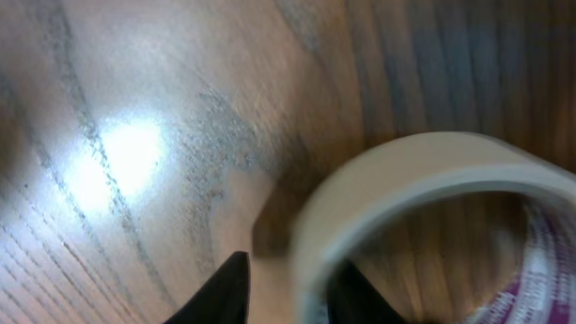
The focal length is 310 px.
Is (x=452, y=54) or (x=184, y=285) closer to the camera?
(x=452, y=54)

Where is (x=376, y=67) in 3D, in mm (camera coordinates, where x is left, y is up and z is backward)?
(-24, 25, -81)

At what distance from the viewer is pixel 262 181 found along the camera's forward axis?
94 millimetres

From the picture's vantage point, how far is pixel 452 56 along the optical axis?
8.1 cm

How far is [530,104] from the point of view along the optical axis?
87 mm

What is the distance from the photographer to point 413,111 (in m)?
0.087

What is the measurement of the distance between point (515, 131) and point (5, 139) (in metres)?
0.149

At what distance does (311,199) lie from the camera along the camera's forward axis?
0.097 m

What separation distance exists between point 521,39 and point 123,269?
141mm

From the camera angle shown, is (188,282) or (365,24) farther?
(188,282)

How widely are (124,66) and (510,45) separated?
4.03 inches

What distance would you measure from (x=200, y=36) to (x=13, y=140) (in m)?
0.063

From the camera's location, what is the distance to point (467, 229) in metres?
0.103

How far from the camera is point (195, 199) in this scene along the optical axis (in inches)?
3.78

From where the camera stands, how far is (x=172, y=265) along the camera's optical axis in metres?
0.106

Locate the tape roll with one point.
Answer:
(425, 164)

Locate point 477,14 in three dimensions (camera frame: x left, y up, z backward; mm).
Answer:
(-48, 38, -77)
